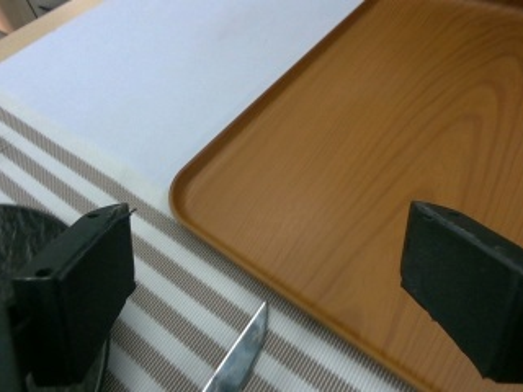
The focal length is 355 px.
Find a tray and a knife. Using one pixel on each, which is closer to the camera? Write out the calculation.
Tray: at (424, 123), depth ≈ 26.8 cm
Knife: at (239, 362), depth ≈ 18.2 cm
Comparison: 18.2 < 26.8
Closer to the camera: knife
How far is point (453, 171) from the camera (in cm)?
23.8
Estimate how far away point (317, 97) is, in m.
0.296
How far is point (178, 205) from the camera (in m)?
0.238
